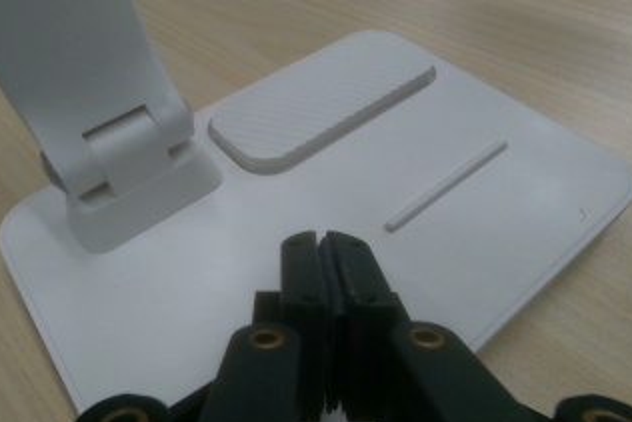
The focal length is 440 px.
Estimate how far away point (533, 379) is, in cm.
11.2
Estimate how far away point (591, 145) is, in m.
0.142
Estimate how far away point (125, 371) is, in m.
0.106
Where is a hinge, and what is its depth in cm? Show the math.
Location: (119, 161)
Endpoints: (26, 125), (154, 54)
Span in pixels = √((154 - 26)² + (125 - 54)²) = 146 px
True span ≈ 3.6 cm
Distance from the camera = focal length × true span / span in pixels = 440 × 3.6 / 146 = 10.8 cm
